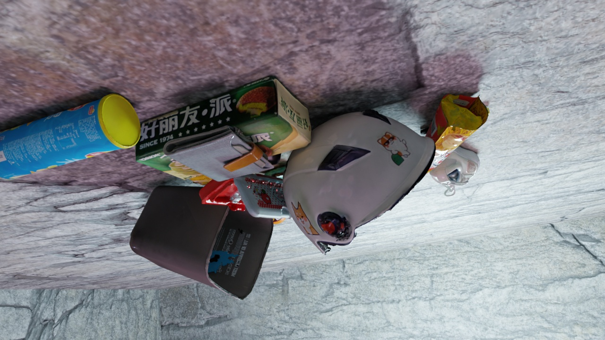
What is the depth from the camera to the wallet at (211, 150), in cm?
59.8
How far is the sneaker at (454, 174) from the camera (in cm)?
95.7
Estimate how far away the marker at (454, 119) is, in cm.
77.4
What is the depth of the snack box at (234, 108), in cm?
64.0
